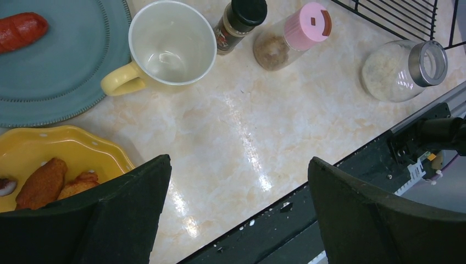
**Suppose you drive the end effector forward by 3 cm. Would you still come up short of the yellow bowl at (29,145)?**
Yes.

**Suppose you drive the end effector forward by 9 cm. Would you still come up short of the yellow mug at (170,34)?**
Yes.

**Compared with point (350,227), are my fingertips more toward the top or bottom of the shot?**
Top.

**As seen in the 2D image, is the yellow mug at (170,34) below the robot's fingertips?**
No.

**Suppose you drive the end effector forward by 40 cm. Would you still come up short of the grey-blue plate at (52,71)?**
No.

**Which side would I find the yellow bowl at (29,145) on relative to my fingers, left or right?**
Left.

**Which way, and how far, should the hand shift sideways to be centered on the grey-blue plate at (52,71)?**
0.208 m to the left.

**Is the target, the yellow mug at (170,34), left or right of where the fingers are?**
Left.

